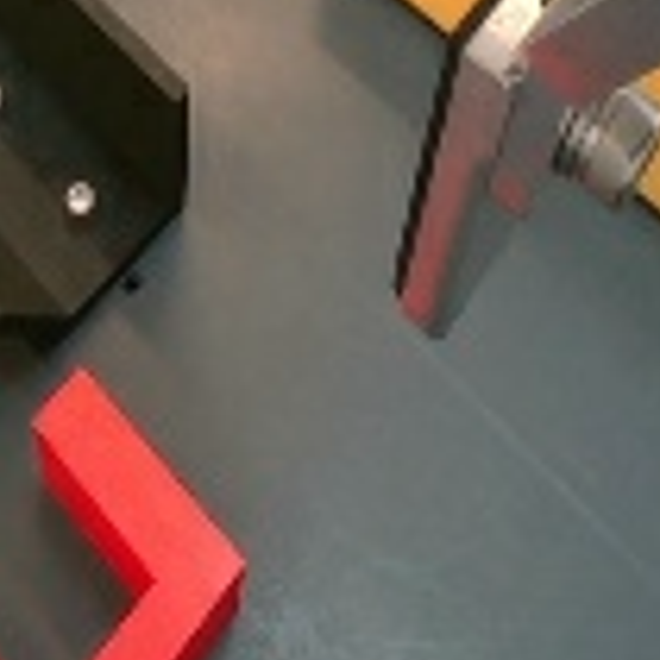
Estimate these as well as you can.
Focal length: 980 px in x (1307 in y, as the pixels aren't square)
How far off is the spot at pixel (386, 298) from whoever took this picture? about 352 millimeters
I'd like the distance from the camera to the spot at pixel (286, 436). about 325 millimeters
I wonder if the spot at pixel (367, 110) is further away from the camera than the spot at pixel (267, 493). yes
Tell me the distance between the spot at pixel (386, 298) and the spot at pixel (367, 110). about 64 millimeters
